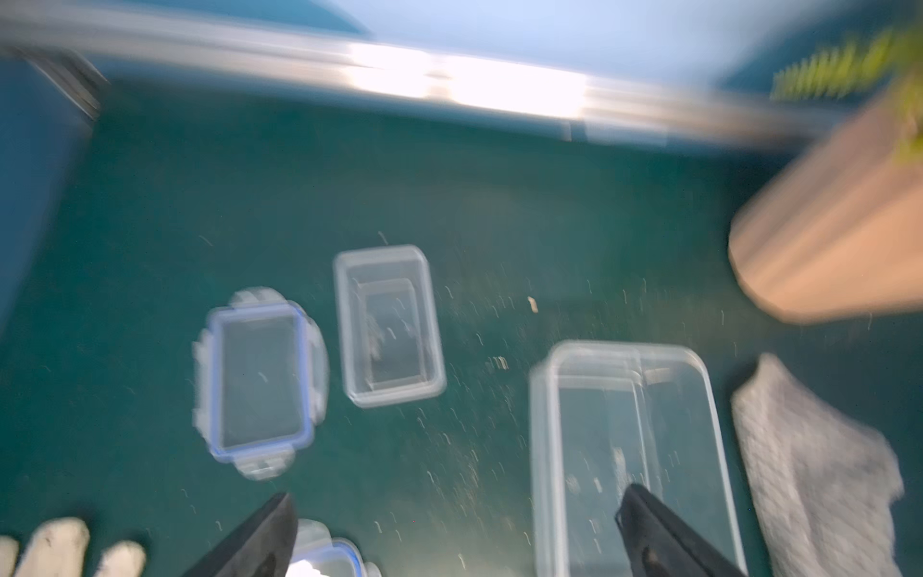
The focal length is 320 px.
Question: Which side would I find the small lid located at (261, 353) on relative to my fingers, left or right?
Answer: Left.

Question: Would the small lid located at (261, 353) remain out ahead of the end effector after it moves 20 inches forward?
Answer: No.

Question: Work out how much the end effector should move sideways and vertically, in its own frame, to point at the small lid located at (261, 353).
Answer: 7.6 inches left; 3.5 inches down.

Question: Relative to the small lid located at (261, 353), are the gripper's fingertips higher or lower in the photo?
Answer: Lower.

